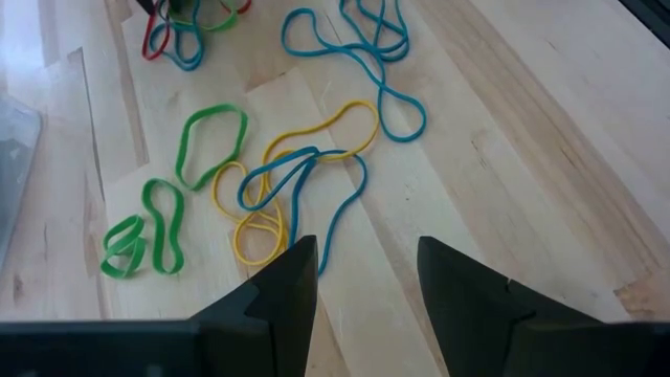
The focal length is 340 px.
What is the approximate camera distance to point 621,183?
0.170 meters

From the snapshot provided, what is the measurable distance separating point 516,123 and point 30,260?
1.156 ft

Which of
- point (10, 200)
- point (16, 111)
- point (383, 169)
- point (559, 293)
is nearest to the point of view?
point (559, 293)

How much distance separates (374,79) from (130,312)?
22.1cm

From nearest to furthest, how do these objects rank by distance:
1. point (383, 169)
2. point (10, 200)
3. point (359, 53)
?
point (383, 169)
point (359, 53)
point (10, 200)

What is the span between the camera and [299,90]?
0.774ft

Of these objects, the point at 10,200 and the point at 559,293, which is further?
the point at 10,200

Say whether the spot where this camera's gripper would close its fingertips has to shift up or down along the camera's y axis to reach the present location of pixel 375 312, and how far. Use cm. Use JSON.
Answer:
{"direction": "down", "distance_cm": 4.6}

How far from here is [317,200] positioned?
209 mm

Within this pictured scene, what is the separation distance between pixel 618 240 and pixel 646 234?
0.012 metres

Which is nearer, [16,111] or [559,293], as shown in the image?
[559,293]

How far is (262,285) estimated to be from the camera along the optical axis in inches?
2.83

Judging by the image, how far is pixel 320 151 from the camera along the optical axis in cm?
21.9

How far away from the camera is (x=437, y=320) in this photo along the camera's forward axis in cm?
9.0

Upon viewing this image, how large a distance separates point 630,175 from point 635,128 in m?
0.027

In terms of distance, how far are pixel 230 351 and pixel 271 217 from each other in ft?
0.570

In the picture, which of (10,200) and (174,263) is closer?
(174,263)

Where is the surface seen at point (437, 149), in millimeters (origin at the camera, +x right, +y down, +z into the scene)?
(58, -25, 199)

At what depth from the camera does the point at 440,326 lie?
0.289ft

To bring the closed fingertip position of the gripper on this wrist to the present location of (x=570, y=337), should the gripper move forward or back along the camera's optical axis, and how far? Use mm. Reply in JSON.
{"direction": "back", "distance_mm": 64}

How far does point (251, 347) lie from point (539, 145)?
191mm

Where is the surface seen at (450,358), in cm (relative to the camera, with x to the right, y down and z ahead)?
(2.8, 4.1, 8.3)

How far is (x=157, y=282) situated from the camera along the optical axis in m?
0.221

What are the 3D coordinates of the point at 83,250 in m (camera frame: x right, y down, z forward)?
(-0.185, 0.043, 0.244)

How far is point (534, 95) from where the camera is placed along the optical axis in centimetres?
19.4

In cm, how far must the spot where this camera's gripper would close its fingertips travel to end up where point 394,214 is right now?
8.8

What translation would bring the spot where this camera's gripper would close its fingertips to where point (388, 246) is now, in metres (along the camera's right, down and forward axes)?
(0.018, 0.012, 0.081)
